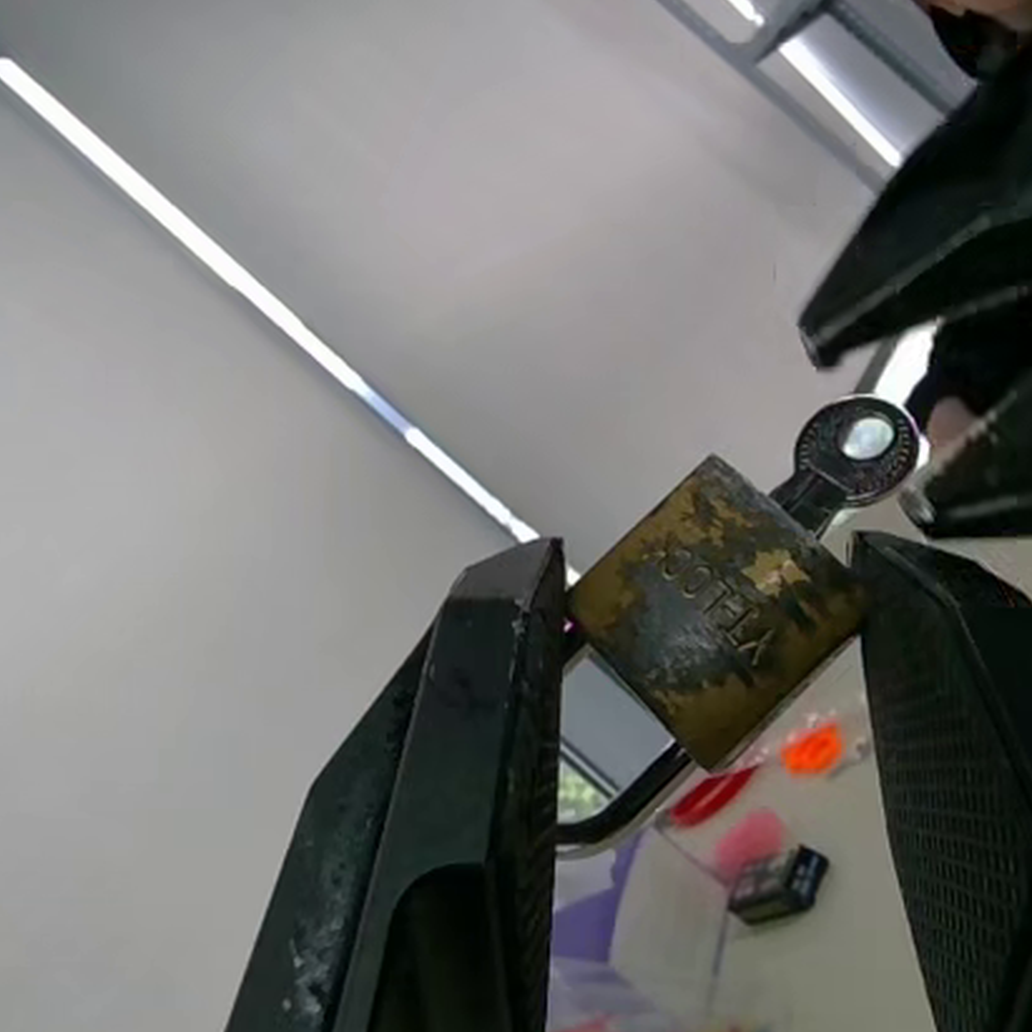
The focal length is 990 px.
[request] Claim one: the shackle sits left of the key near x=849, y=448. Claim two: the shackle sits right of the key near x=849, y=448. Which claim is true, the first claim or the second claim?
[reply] The first claim
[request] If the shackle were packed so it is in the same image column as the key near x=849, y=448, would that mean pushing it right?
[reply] Yes
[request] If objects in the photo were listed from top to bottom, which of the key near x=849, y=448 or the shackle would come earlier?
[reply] The key
